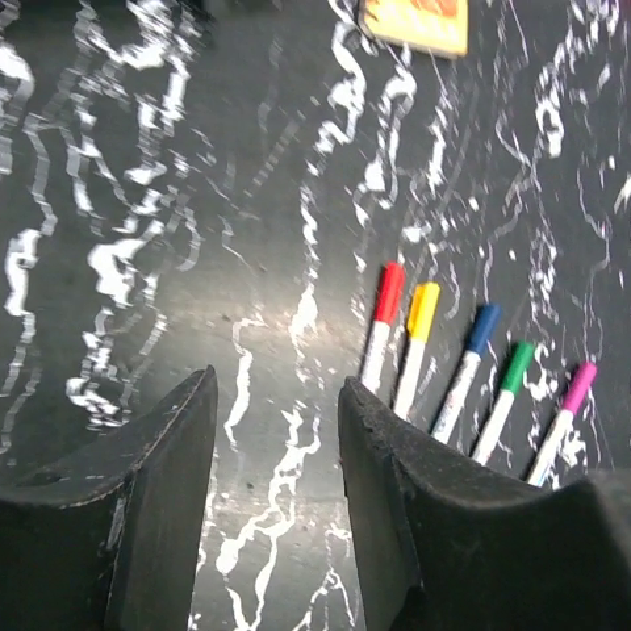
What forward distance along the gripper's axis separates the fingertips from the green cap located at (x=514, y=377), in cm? ~12.4cm
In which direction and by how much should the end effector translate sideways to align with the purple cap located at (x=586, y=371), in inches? 9.1in right
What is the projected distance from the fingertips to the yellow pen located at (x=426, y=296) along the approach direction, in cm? ~15.9cm
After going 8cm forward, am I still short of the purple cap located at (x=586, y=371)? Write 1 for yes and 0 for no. 1
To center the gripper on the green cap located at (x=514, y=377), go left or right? right
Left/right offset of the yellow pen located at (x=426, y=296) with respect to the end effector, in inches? 3.9in right
